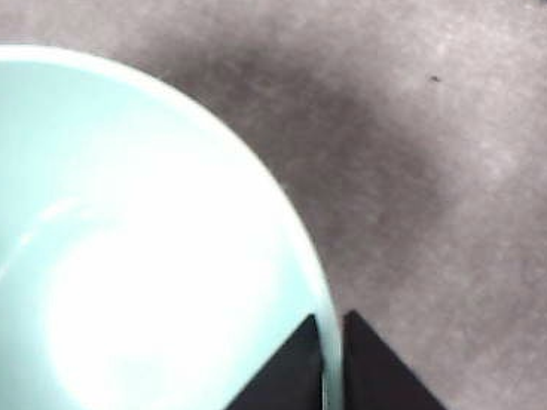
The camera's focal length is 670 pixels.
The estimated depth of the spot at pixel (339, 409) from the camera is 0.106 m.
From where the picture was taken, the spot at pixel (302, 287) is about 0.123 m away.
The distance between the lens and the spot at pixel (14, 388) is 0.169 m.
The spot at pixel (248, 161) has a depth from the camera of 0.113 m.
